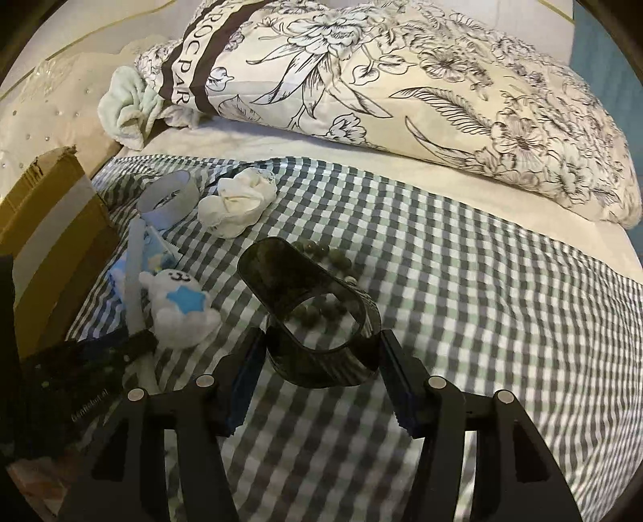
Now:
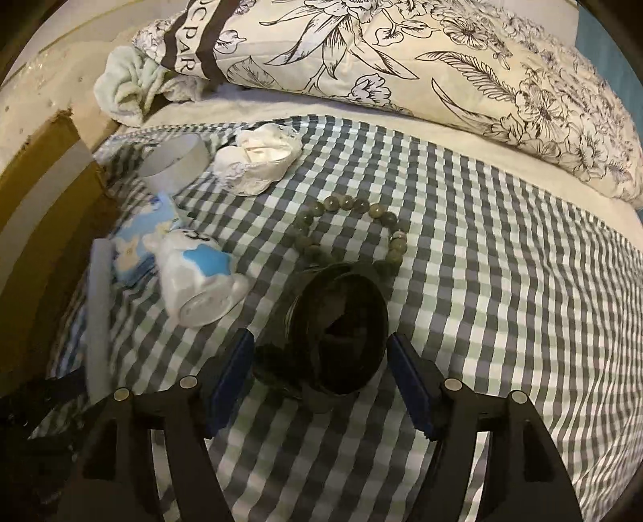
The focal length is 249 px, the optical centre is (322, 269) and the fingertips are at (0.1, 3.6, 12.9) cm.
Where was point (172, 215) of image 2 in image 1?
[163, 250]
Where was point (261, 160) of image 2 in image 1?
[236, 210]
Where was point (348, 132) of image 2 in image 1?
[322, 173]
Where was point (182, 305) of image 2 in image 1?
[167, 334]
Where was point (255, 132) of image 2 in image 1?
[234, 180]
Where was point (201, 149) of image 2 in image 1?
[192, 186]
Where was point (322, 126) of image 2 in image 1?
[299, 167]
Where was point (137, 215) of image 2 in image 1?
[134, 248]
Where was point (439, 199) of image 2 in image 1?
[398, 241]
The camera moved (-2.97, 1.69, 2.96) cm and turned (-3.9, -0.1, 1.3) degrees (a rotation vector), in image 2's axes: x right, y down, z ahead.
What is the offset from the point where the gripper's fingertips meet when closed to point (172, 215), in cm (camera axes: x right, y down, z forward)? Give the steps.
Match in image 1: (163, 250)
Lens distortion: too large to triangulate
Estimated depth ≈ 16.5 cm
Right of the camera ≈ -11.7 cm
Down from the camera ≈ -4.2 cm
From the fingertips = (right, down, depth) - fingertips = (-11.7, -4.2, 16.5) - (0.1, 3.6, 12.9) = (-11.8, -7.8, 3.6) cm
If I closed now, would that point be between the fingertips? no
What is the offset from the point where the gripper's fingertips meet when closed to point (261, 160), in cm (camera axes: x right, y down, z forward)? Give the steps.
Match in image 1: (236, 210)
Lens distortion: too large to triangulate
Estimated depth ≈ 16.0 cm
Right of the camera ≈ -4.3 cm
Down from the camera ≈ -7.7 cm
From the fingertips = (right, down, depth) - fingertips = (-4.3, -7.7, 16.0) - (0.1, 3.6, 12.9) = (-4.4, -11.3, 3.1) cm
If I closed now, would that point be between the fingertips? no
